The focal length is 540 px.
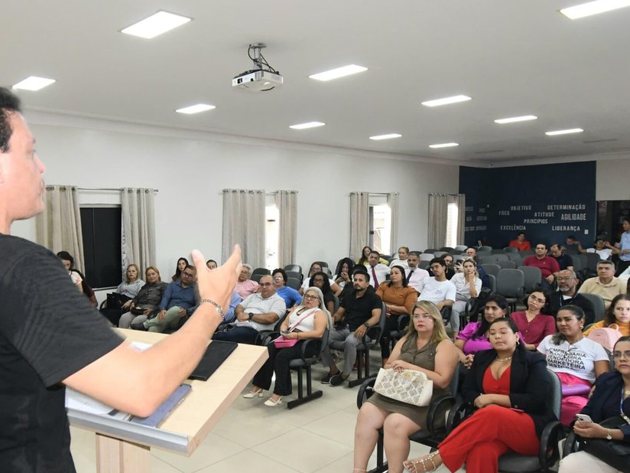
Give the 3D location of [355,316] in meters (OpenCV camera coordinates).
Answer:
(0.40, 0.86, 5.84)

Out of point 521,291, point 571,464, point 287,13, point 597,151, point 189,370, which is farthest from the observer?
point 597,151

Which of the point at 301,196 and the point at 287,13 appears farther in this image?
the point at 301,196

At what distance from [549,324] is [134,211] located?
5.75 m

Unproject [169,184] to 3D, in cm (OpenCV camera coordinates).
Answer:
(-239, -84, 856)

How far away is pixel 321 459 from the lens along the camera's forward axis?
3732mm

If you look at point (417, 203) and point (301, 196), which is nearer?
point (301, 196)

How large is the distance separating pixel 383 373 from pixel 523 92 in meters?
4.67

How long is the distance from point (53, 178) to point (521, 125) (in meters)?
7.43

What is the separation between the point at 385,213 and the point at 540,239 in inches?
204

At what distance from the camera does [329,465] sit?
365 cm

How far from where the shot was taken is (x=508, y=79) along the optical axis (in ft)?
20.2

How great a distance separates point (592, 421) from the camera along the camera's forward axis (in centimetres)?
293

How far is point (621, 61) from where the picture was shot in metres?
5.63

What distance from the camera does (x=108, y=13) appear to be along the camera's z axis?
3545 millimetres

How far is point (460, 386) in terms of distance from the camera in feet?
12.0

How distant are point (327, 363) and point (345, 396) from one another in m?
0.37

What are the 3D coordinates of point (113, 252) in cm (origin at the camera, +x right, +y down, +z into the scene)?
(-309, 24, 789)

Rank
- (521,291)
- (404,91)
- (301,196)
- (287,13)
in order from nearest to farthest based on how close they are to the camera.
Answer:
(287,13) < (404,91) < (521,291) < (301,196)

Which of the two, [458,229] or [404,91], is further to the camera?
[458,229]

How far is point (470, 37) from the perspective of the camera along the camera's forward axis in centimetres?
457

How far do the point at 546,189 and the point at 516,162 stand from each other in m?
1.08

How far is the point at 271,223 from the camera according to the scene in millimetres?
10649
